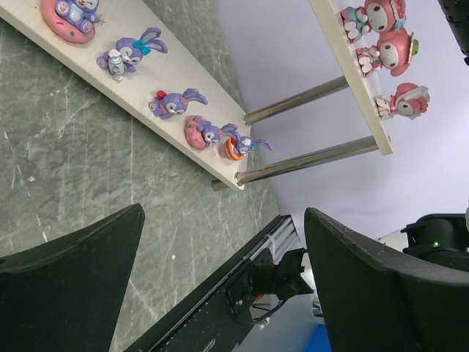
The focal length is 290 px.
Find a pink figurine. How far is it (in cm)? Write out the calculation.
Position in the image: (409, 103)
Opposite edges: (402, 83), (402, 115)
Apparent size = 115 − 83 = 32 px
Actual size ≈ 4.1 cm
Depth = focal length × actual size / apparent size = 290 × 4.1 / 32 = 37.2 cm
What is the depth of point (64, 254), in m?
0.083
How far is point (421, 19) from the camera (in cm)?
61.5
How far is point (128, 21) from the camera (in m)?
0.439
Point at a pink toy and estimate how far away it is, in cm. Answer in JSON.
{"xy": [394, 50], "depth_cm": 31.2}
